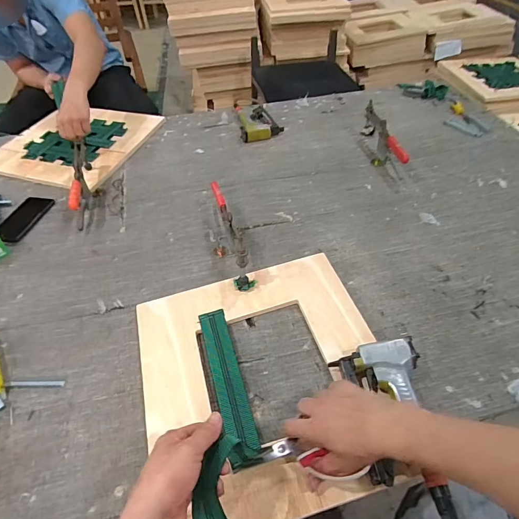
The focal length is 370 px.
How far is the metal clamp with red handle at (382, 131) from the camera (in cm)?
107.0
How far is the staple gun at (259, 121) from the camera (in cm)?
125.0
